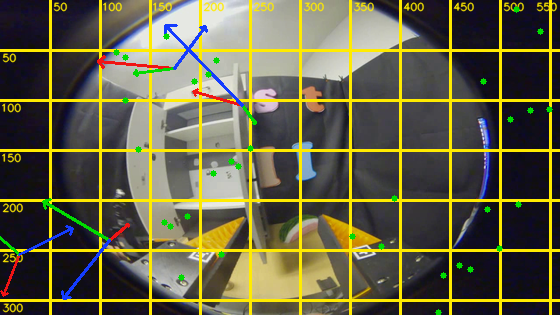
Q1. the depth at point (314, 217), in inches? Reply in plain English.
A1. In this image, the depth of point (314, 217) is roughly 33.0 inches.

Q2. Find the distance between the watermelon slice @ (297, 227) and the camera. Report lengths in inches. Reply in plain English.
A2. In this image, the depth of the watermelon slice @ (297, 227) is roughly 28.9 inches.

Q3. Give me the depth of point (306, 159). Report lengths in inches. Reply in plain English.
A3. Looking through the camera, point (306, 159) is about 39.9 inches away.

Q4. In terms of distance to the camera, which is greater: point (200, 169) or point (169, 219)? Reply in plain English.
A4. For point (200, 169) versus point (169, 219), the deeper object is point (200, 169).

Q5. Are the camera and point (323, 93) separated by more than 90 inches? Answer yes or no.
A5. No

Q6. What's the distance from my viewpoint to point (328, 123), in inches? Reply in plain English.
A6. The camera depth at point (328, 123) is 41.5 inches.

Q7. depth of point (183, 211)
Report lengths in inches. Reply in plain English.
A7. The photo places point (183, 211) at a depth of 25.1 inches.

